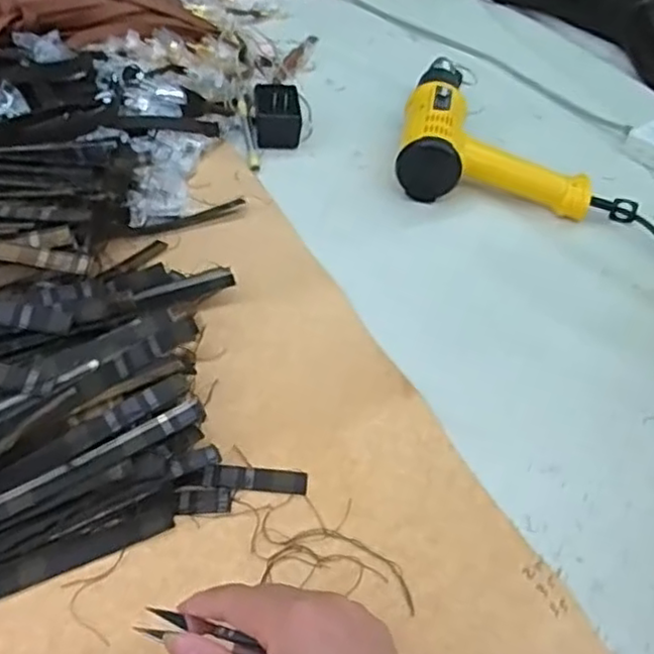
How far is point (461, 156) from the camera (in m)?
0.736
